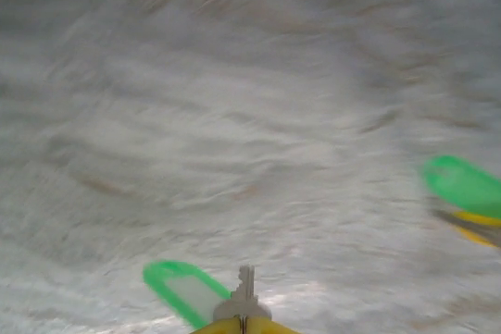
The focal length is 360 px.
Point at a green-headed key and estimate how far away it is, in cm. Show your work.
Location: (190, 295)
Edges: (169, 304), (200, 269)
Apparent size = sqrt((200 - 169)^2 + (304 - 269)^2) = 47 px
True size ≈ 2.1 cm
Depth = focal length * true size / apparent size = 360 * 2.1 / 47 = 16.1 cm
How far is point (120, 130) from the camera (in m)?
0.15
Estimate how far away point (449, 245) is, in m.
0.20
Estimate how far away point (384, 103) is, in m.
0.18
